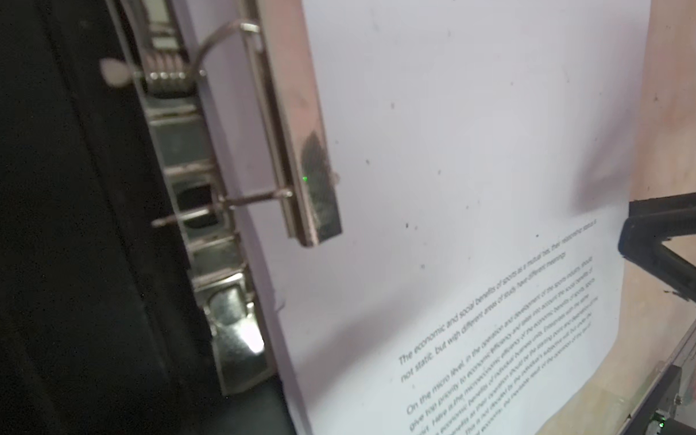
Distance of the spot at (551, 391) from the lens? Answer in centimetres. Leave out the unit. 18.8
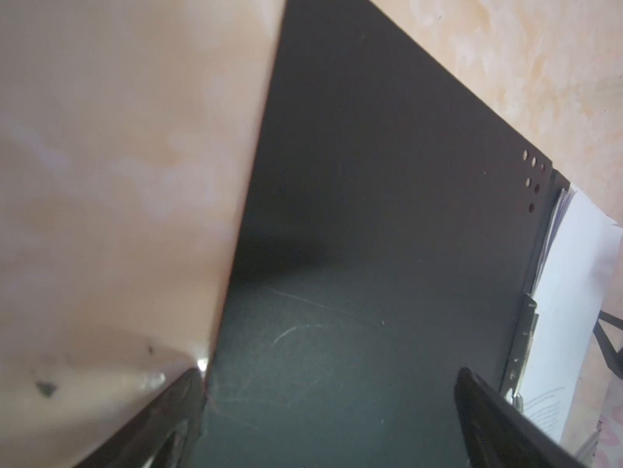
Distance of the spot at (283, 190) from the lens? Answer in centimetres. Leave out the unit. 9.8
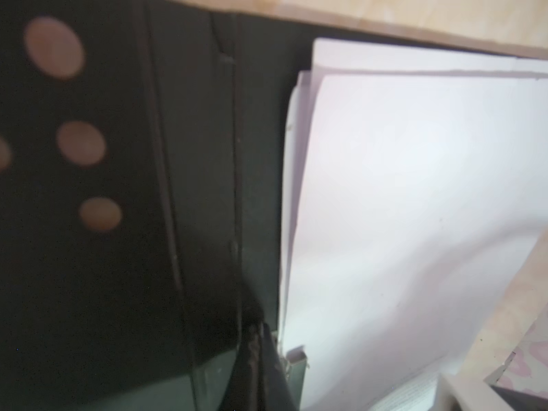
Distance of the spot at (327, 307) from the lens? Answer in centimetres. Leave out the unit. 10.4
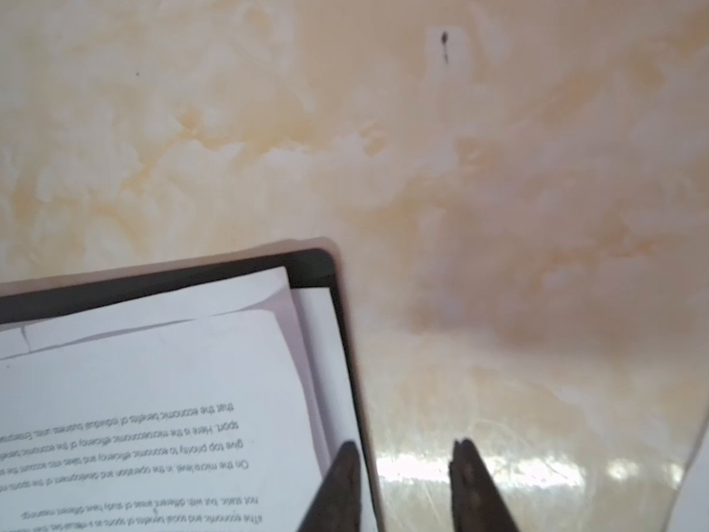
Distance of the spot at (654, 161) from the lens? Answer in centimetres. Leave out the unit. 9.3
